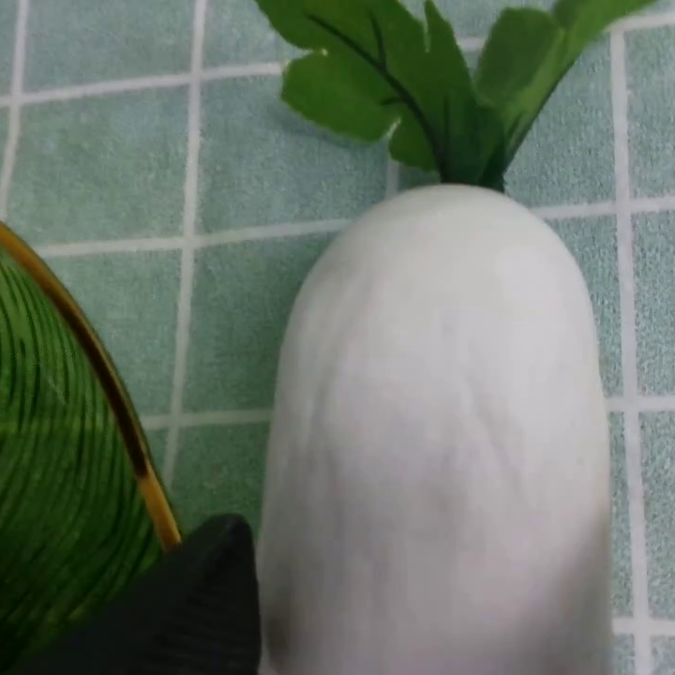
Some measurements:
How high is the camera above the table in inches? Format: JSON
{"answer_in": 6.3}
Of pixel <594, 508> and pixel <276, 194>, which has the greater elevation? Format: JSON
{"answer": "pixel <594, 508>"}
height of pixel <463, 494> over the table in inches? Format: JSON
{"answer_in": 1.9}
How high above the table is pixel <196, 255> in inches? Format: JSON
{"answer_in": 0.0}
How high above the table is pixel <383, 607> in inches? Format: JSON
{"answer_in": 1.9}
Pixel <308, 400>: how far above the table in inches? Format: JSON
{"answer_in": 1.9}
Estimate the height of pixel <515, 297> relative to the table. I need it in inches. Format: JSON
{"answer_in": 1.8}
